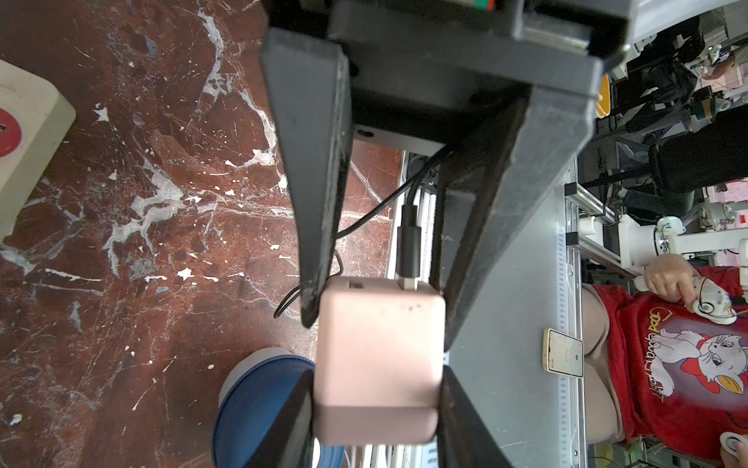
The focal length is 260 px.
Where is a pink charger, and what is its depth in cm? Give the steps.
Location: (380, 338)
Endpoints: (316, 359), (442, 365)
Size in the image = √((442 − 316)² + (365 − 359)²) = 126 px
Actual size ≈ 3.9 cm
Depth = focal length × actual size / size in the image = 260 × 3.9 / 126 = 8.0 cm
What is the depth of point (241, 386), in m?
0.19
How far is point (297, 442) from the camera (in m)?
0.07
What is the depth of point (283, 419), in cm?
7.0
